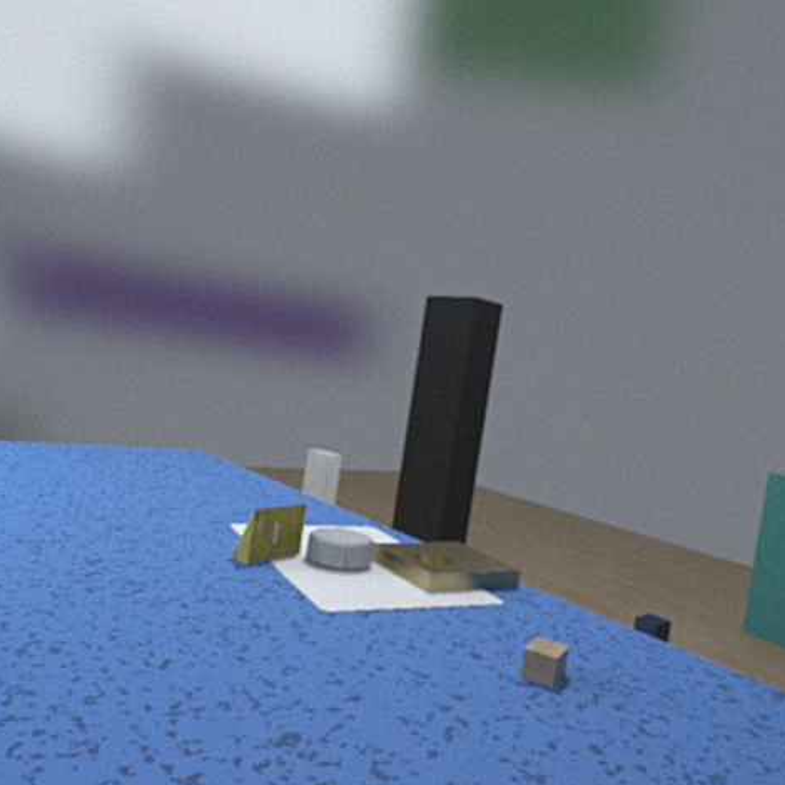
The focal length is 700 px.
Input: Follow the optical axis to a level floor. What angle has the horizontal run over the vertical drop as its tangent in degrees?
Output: 89
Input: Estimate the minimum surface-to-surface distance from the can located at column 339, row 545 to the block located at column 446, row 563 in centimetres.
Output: 1.1
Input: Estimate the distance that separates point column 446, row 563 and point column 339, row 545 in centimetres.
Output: 15.0
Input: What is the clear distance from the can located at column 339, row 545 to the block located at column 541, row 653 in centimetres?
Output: 27.9
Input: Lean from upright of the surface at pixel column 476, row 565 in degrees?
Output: 88
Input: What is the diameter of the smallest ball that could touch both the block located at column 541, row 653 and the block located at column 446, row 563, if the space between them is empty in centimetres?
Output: 19.4
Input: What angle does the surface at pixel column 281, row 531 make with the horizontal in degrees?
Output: 90
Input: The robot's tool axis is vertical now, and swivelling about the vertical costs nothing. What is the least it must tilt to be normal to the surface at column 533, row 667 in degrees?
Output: 90
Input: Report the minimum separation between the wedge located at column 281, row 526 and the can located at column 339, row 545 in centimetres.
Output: 1.1
